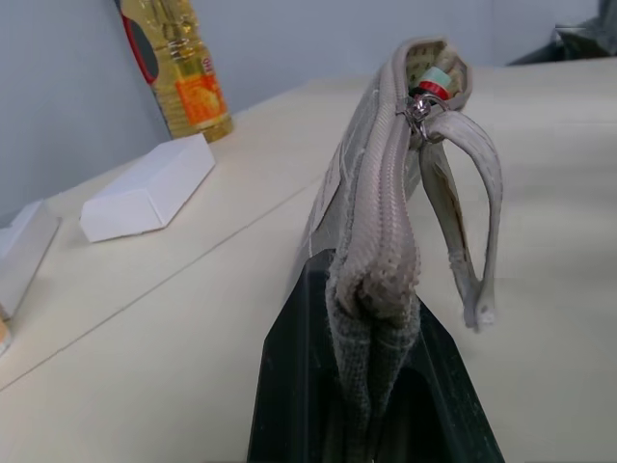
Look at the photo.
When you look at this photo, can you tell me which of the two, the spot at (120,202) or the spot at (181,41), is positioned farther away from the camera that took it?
the spot at (181,41)
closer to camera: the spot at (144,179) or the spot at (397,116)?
the spot at (397,116)
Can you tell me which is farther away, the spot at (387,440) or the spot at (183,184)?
the spot at (183,184)
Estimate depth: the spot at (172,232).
13.2 in
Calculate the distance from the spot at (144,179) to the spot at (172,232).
2.2 in
